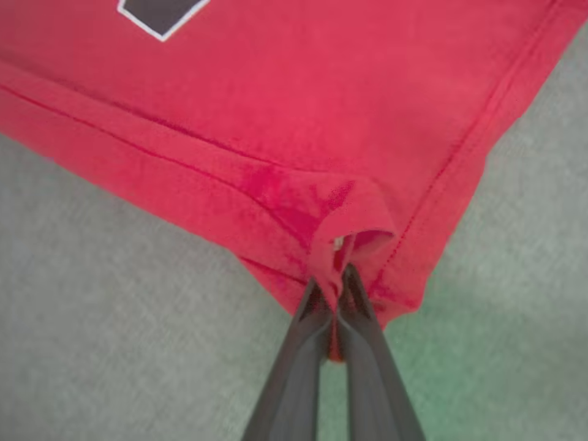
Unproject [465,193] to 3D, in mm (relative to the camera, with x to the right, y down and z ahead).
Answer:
(73, -12, 121)

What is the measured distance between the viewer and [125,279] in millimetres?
133

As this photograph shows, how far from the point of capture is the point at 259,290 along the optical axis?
0.419ft

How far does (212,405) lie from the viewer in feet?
0.404

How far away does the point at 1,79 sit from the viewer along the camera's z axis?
0.144m

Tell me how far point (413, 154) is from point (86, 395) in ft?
0.546

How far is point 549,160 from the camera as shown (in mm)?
135

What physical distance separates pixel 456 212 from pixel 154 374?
14.2 cm

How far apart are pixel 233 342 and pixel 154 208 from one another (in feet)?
0.210

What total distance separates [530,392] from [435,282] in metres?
0.060

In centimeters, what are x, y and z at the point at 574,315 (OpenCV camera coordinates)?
(12.4, 4.2, 11.9)

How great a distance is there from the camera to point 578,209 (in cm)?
12.9

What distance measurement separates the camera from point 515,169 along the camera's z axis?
13.4 centimetres

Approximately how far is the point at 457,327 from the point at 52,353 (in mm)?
171

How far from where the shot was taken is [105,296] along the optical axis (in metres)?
0.133

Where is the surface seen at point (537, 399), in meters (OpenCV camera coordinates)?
(0.102, 0.075, 0.113)

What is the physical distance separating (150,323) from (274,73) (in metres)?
0.121

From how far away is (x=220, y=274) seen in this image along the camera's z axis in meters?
0.130
